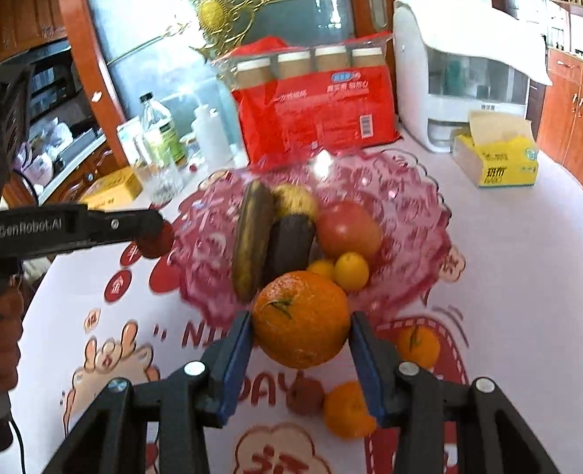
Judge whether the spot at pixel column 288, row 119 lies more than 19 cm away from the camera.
Yes.

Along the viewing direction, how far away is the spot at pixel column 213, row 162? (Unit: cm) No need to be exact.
About 53 cm.

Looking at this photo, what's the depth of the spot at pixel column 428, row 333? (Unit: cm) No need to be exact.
About 18 cm.

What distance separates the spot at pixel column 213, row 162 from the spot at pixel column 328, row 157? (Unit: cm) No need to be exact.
About 28 cm.

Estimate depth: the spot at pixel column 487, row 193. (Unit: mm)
About 325 mm.

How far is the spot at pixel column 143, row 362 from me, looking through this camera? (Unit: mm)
About 238 mm.

